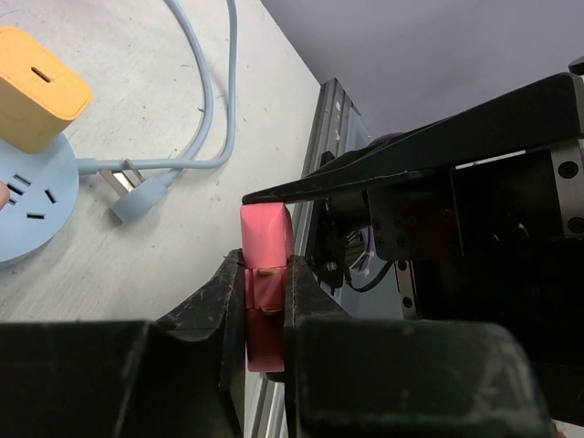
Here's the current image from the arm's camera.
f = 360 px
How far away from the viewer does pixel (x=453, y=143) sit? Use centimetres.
Roughly 12.9 cm.
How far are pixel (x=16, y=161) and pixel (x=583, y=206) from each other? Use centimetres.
Straight line: 24.5 cm.
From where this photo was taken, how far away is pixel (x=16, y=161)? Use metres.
Estimated at 0.178 m.
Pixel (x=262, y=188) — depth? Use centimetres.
Approximately 38.6 cm.
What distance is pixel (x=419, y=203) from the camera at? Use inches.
About 6.6 in.
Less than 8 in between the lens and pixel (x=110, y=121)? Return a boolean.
False
